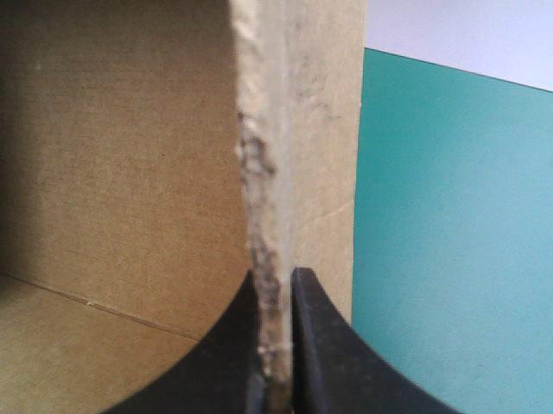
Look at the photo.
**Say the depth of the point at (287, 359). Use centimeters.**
9.7 cm.

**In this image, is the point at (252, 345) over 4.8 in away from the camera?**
No.

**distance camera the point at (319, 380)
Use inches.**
2.7 in.

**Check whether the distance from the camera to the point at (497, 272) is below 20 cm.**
No.

